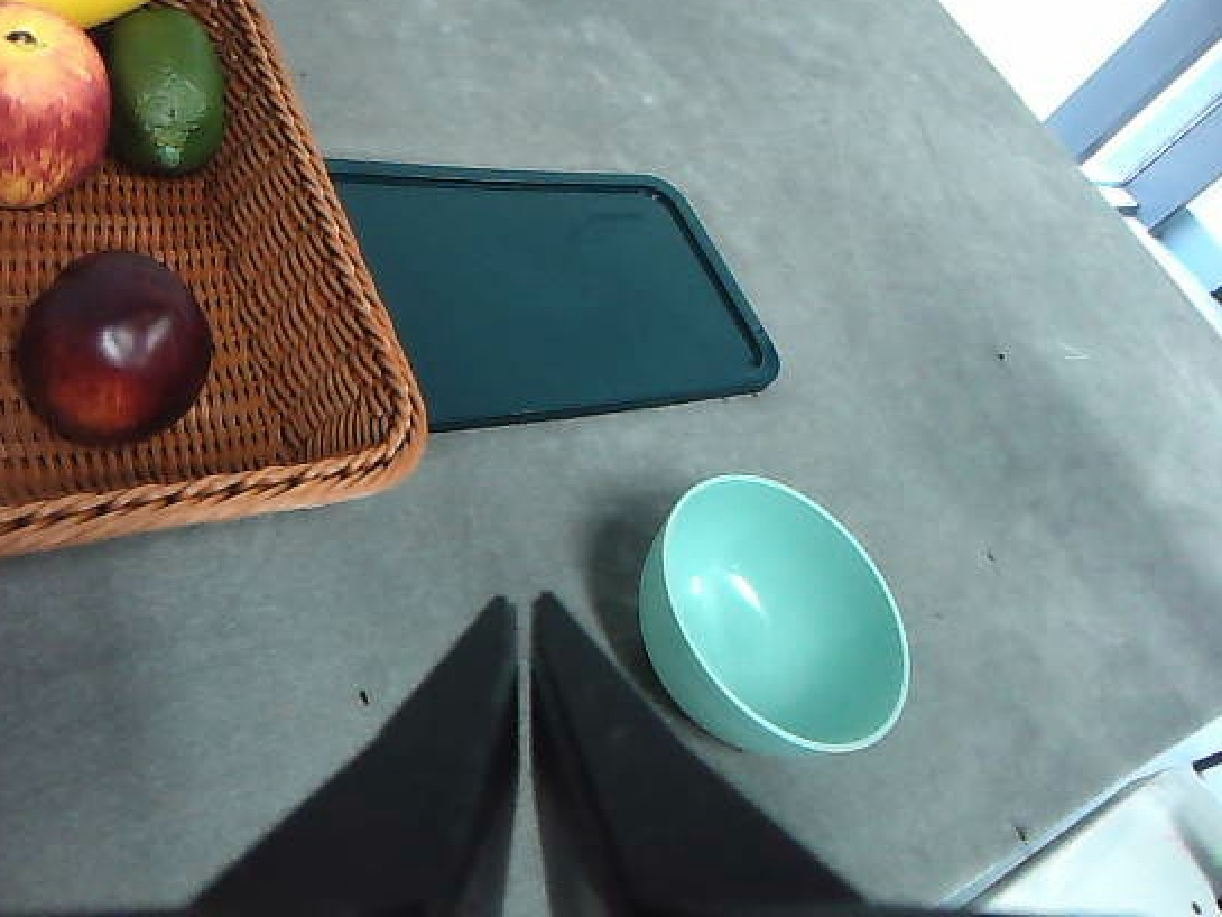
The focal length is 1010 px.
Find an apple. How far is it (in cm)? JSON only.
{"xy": [12, 86], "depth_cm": 36.8}
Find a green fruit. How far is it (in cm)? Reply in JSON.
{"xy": [167, 81], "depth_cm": 42.2}
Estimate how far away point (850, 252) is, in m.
0.720
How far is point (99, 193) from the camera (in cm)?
43.9
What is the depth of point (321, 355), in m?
0.406
